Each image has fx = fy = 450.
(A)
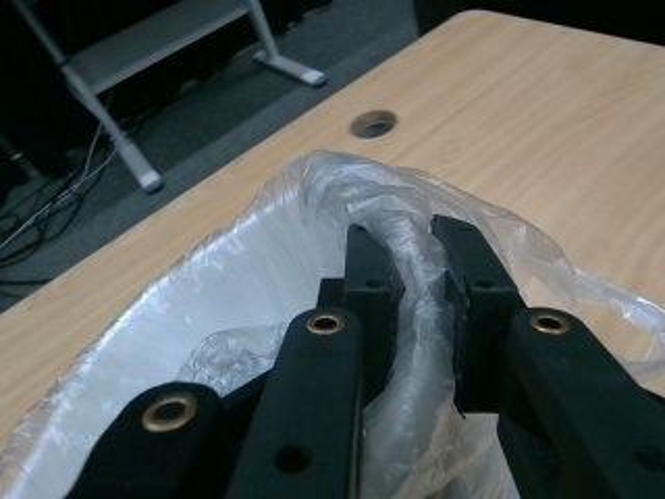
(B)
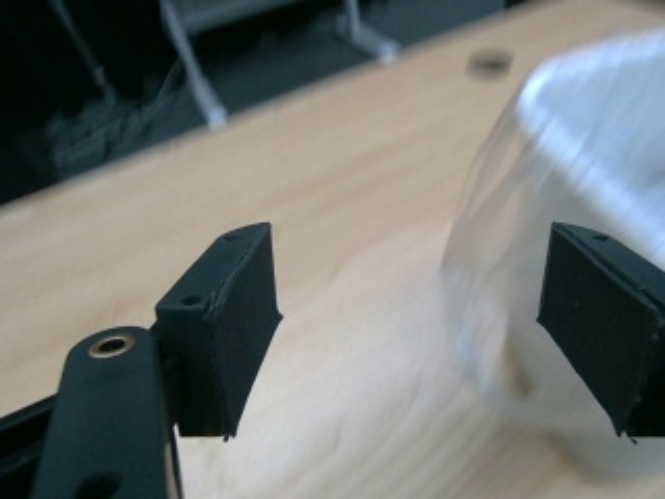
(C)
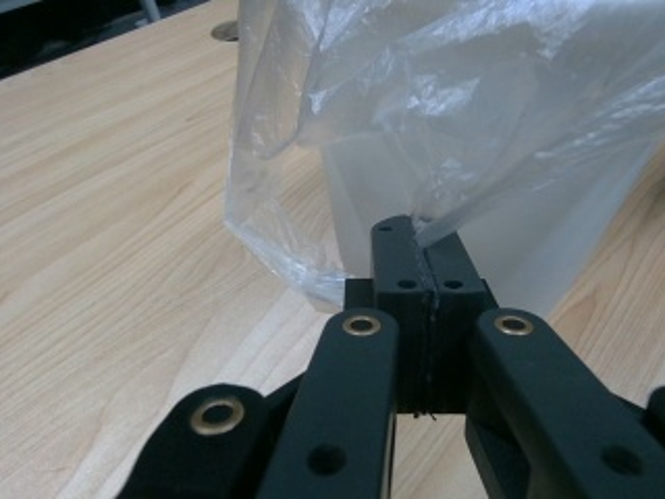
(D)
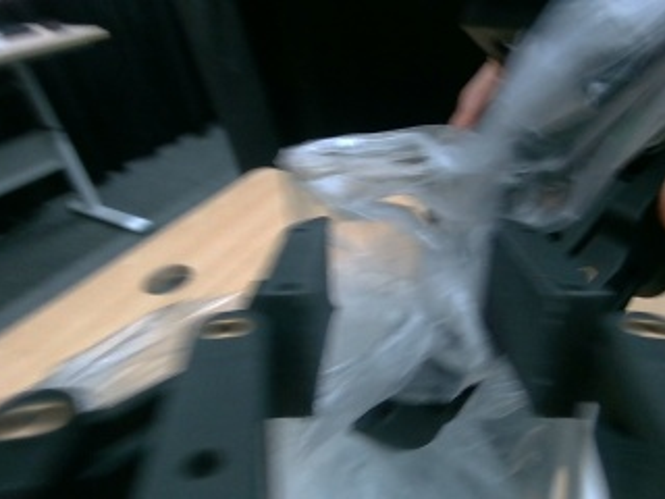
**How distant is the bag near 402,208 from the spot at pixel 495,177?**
~0.03 metres

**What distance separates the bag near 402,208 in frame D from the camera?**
~0.12 metres

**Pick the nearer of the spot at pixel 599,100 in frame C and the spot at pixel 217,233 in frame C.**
the spot at pixel 599,100 in frame C

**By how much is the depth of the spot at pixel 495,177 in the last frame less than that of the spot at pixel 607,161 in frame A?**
0.24 metres

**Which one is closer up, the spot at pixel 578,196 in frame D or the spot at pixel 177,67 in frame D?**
the spot at pixel 578,196 in frame D

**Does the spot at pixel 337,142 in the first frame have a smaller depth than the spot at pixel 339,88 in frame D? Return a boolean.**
true

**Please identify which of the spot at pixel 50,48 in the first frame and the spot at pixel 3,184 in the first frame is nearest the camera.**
the spot at pixel 50,48 in the first frame

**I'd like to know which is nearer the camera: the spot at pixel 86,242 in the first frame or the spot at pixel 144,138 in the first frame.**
the spot at pixel 86,242 in the first frame

